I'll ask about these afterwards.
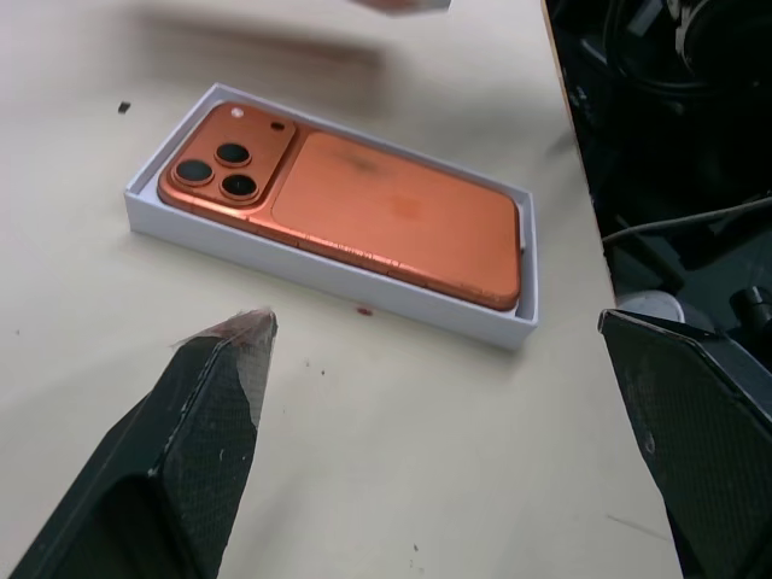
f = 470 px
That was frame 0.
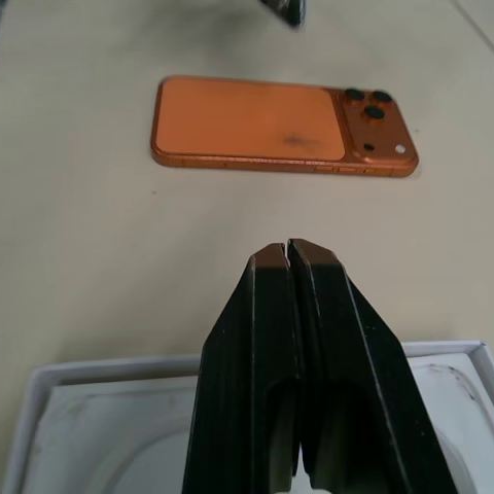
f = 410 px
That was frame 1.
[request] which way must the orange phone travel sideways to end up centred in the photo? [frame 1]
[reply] Left
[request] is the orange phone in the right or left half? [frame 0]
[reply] Left
